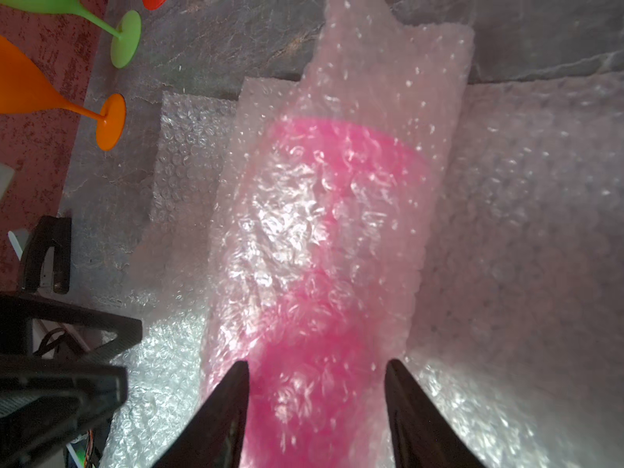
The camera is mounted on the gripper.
The spot at pixel (72, 226) appears at a camera distance of 394 mm.
The estimated depth of the spot at pixel (493, 34) from the camera is 147 mm.
The camera is separated from the spot at pixel (588, 192) by 121 mm.
The spot at pixel (610, 326) sits 116 mm from the camera.
